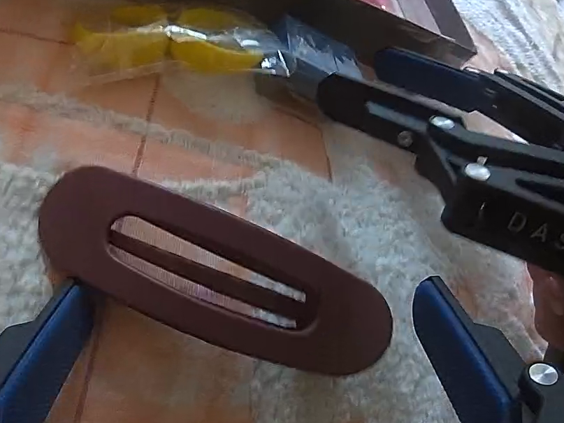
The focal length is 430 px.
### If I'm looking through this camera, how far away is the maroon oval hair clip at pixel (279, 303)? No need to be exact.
0.11 metres

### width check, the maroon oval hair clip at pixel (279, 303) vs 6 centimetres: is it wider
no

